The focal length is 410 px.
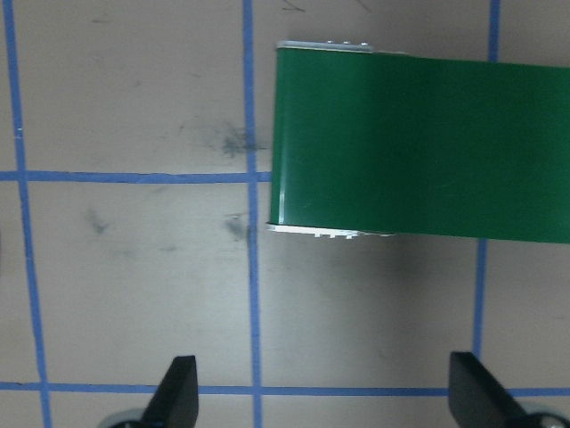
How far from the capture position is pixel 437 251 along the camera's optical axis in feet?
1.434

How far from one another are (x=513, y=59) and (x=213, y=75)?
0.988 feet

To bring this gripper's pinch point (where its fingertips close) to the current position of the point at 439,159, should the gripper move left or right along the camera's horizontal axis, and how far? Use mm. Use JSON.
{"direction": "right", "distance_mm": 119}

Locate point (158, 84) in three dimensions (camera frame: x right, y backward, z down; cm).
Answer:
(-13.3, -42.0, -13.1)

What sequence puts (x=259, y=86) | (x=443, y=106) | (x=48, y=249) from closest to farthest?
(x=443, y=106) → (x=259, y=86) → (x=48, y=249)

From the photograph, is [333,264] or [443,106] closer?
[443,106]

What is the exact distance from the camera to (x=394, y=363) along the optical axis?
45.5 centimetres

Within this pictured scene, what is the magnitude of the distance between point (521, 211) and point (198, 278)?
1.056 ft

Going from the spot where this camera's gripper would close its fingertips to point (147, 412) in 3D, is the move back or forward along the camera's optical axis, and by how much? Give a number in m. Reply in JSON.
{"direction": "back", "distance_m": 0.048}

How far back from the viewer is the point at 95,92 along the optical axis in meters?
0.422

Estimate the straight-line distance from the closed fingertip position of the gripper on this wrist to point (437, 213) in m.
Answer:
0.239

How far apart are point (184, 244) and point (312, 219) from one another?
156mm

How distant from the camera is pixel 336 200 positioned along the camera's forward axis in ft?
1.184

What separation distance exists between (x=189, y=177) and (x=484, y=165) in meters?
0.284

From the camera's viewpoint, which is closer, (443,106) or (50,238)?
(443,106)

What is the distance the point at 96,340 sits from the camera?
1.502 ft

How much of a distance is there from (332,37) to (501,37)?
0.168 meters

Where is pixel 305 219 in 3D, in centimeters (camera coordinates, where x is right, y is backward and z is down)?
(1.5, -36.3, 0.6)

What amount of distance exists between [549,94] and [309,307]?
0.302 metres

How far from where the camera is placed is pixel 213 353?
1.501ft

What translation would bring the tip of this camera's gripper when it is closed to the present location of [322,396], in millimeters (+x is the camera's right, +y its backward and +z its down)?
(26, -302, 147)

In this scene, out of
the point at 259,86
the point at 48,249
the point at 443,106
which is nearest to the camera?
the point at 443,106

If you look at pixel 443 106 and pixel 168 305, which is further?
pixel 168 305

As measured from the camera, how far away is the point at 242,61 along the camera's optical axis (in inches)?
16.35

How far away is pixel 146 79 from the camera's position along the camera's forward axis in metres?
0.419

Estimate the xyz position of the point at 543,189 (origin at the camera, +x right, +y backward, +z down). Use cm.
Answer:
(22.3, -35.9, -2.1)

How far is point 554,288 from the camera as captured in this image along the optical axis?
440mm
